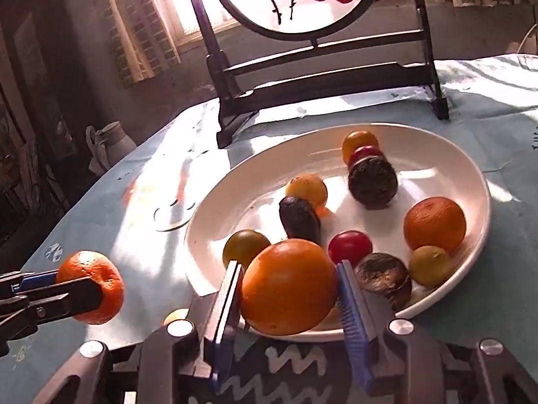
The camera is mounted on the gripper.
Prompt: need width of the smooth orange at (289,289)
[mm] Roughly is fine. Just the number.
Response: 34

